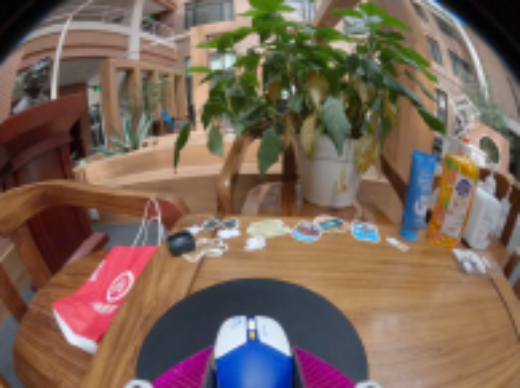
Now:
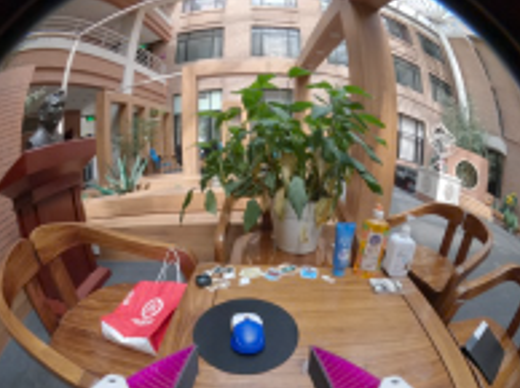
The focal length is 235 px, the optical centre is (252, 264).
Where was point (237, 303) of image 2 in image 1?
[236, 292]
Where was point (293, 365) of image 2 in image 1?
out of view
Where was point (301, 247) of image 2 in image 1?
[337, 199]
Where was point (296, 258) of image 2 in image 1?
[330, 213]
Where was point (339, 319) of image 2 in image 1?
[431, 326]
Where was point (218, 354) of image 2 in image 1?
out of view
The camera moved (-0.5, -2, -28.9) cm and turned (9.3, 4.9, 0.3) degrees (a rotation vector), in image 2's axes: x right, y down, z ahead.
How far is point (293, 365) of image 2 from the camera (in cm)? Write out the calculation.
In image 1: out of view, so can't triangulate
Estimated depth ≈ 39.4 cm
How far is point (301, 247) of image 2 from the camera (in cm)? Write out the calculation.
In image 1: (337, 199)
Lens distortion: too large to triangulate
Estimated depth ≈ 109.2 cm
